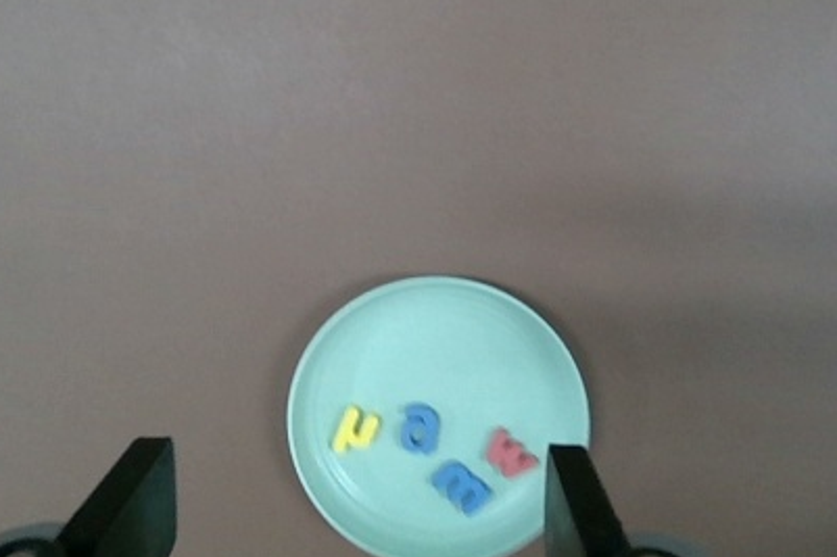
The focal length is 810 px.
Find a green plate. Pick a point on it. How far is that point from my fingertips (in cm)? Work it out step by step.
Where the fingertips would meet: pixel (360, 498), depth ≈ 16.4 cm
Green plate: pixel (426, 341), depth ≈ 55.3 cm
Ahead = object depth - fingertip depth = 55.3 - 16.4 = 38.9 cm
Right of the fingertips ≈ 2.1 cm
Down from the fingertips ≈ 3.9 cm
Total distance = sqrt(ahead^2 + right^2 + down^2) = sqrt(38.9^2 + 2.1^2 + 3.9^2) = 39.2 cm
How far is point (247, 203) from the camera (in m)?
0.55
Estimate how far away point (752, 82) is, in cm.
53.9
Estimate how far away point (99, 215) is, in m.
0.56
